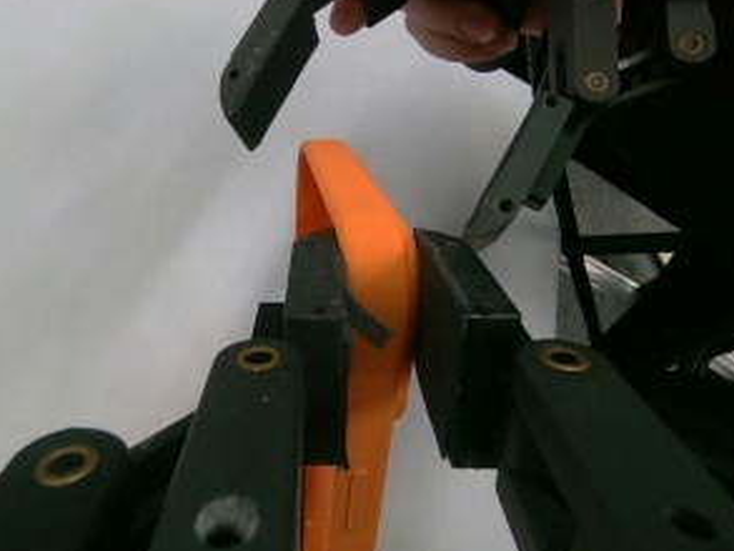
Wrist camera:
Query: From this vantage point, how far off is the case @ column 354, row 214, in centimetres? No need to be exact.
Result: 10 centimetres
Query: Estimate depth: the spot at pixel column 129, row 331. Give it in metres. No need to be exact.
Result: 0.22 metres
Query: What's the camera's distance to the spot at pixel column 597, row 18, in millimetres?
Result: 134 millimetres
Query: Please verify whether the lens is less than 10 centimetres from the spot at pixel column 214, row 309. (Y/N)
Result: N
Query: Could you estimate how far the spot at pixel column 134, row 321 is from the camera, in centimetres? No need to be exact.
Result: 23 centimetres
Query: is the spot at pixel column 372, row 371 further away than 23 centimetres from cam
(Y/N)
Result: N
